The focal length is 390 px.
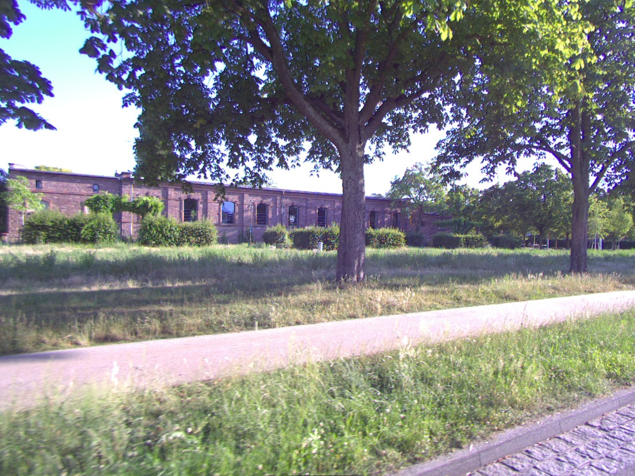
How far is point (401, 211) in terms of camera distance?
5498 cm

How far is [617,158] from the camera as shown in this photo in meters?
13.5

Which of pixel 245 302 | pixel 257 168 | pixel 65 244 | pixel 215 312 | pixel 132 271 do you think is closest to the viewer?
pixel 215 312

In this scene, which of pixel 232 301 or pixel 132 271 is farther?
pixel 132 271

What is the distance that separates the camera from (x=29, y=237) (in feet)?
83.2

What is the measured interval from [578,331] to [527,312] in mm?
2011

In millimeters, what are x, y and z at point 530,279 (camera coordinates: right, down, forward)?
(6050, 1121, 10965)

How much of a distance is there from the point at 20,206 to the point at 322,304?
3643 cm

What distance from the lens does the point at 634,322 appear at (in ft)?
19.8

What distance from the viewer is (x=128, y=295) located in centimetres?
765

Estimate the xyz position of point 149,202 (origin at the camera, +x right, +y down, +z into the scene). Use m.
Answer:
(-13.42, -2.74, 31.64)

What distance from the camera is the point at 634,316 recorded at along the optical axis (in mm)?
6140

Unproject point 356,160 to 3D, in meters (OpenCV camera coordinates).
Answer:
(0.91, -1.74, 9.08)

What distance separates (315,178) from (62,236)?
68.6ft

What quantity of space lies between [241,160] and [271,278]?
3012mm

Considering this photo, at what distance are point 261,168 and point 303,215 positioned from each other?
1620 inches

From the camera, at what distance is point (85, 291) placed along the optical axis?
8.54 meters

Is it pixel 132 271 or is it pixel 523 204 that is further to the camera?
pixel 523 204

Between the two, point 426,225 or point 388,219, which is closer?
point 388,219

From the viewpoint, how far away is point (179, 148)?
30.9 ft

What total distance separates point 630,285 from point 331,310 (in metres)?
10.7

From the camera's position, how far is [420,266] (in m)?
15.8

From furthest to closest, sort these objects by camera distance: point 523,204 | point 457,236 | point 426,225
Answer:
1. point 426,225
2. point 523,204
3. point 457,236
